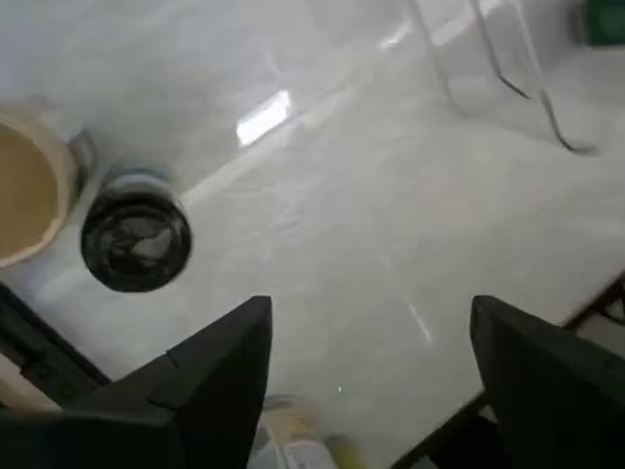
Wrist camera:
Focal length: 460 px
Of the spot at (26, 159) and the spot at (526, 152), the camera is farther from the spot at (526, 152).
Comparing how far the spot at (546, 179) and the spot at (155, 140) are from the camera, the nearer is the spot at (155, 140).
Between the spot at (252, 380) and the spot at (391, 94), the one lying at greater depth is the spot at (391, 94).
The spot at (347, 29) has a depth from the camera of 29.8 cm.
